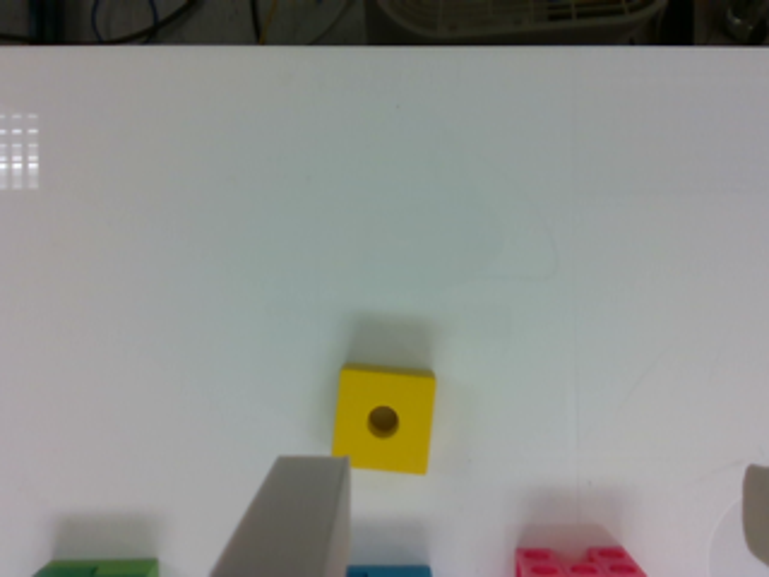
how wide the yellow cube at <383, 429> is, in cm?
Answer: 4.7 cm
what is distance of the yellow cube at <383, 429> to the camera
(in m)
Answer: 0.383 m
